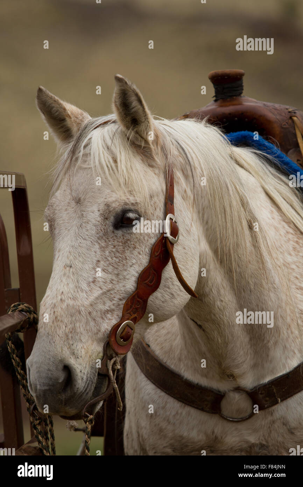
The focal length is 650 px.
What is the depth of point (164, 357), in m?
1.503
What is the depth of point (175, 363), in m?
1.481
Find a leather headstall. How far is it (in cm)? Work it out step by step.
Pixel: (144, 289)
Endpoints: (82, 414), (171, 166)
Size in the image = √((171 − 82)² + (414 − 166)²) = 263 px
Actual size ≈ 48.1 cm
Distance from the camera = focal length × actual size / size in the image = 650 × 48.1 / 263 = 118.9 cm
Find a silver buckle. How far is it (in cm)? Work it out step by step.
Pixel: (168, 228)
Endpoints: (169, 213), (173, 243)
Size in the image = √((173 − 169)² + (243 − 213)²) = 30 px
Actual size ≈ 5.6 cm
Distance from the camera = focal length × actual size / size in the image = 650 × 5.6 / 30 = 121.3 cm
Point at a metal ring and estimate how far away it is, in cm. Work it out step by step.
Pixel: (243, 417)
Endpoints: (230, 420), (247, 389)
Size in the image = √((247 − 230)² + (420 − 389)²) = 35 px
Actual size ≈ 7.7 cm
Distance from the camera = focal length × actual size / size in the image = 650 × 7.7 / 35 = 143.0 cm
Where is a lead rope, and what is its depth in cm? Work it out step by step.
Pixel: (24, 384)
Endpoints: (14, 304), (44, 454)
Size in the image = √((44 − 14)² + (454 − 304)²) = 153 px
Actual size ≈ 30.3 cm
Distance from the camera = focal length × actual size / size in the image = 650 × 30.3 / 153 = 128.7 cm
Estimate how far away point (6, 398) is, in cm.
142.1
